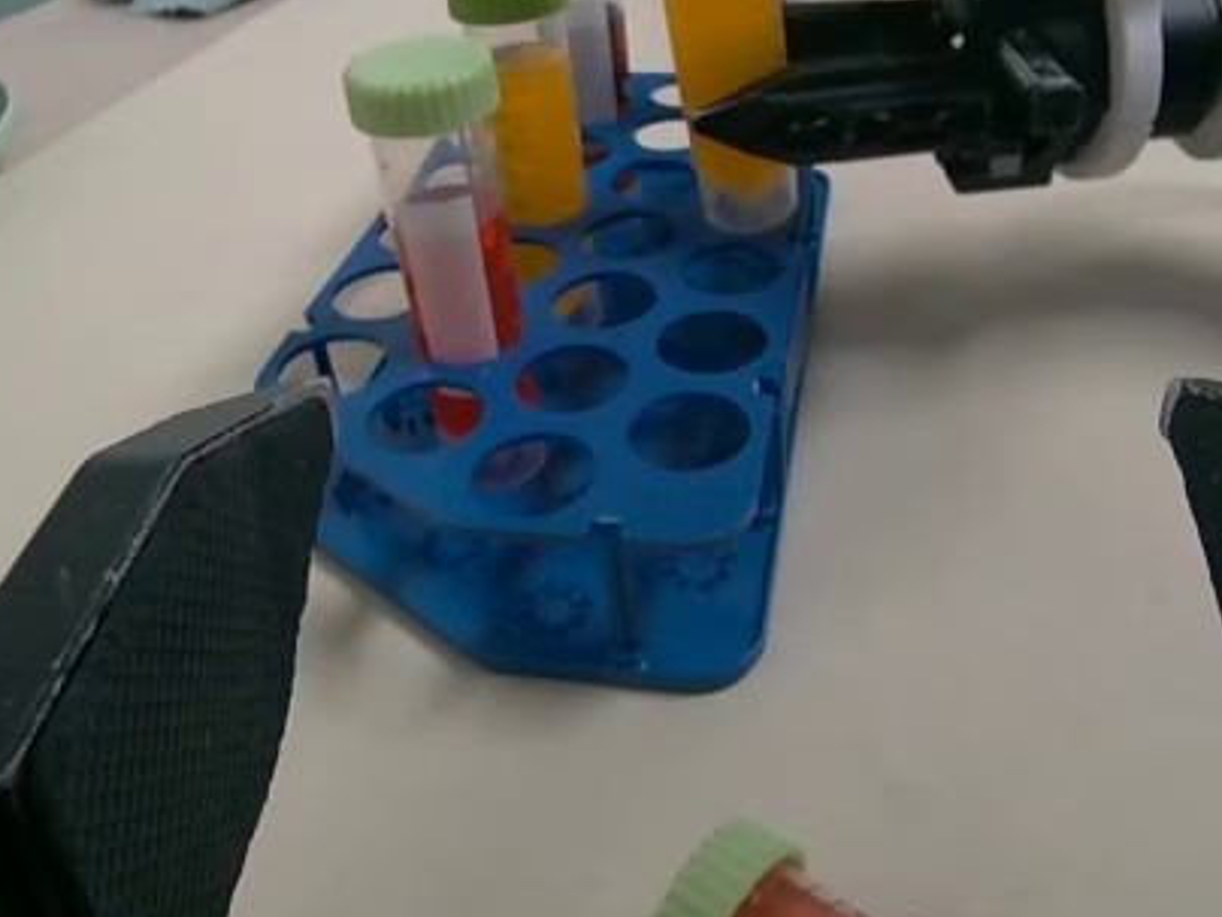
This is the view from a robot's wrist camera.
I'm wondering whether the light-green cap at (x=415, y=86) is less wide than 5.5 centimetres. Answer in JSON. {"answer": true}
